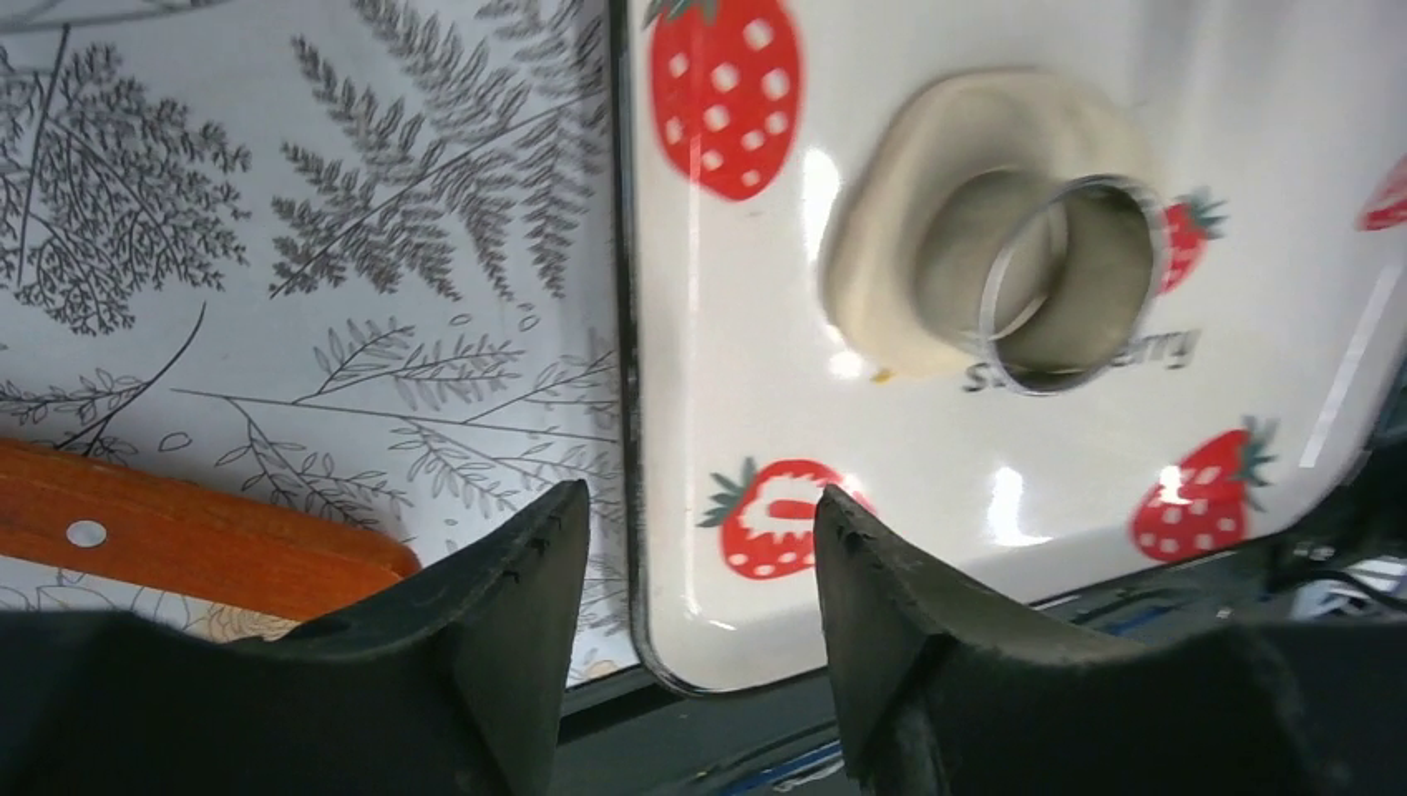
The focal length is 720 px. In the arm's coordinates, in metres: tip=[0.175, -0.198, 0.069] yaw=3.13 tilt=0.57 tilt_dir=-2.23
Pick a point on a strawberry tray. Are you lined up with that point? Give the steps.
Strawberry tray: pixel (1087, 485)
Spot straight below the gripper: (623, 390)
Offset right in the picture ≈ 0.191 m
Offset up in the picture ≈ -0.070 m
Picture right, in the arm's axes = (cos(yaw), sin(yaw)) = (cos(3.13), sin(3.13)) = (-1.000, 0.012)
Picture up, in the arm's axes = (-sin(yaw), cos(yaw)) = (-0.012, -1.000)
Move = offset right × picture right + offset up × picture up = 0.191 × (-1.000, 0.012) + (-0.070) × (-0.012, -1.000) = (-0.190, 0.072) m
Target = tip + move = (0.175, -0.198) + (-0.190, 0.072) = (-0.015, -0.126) m
Distance to move = √((-0.190)² + 0.072²) = 0.203 m
Lined up (within 0.02 m)? 0.203 ≥ 0.02, so no
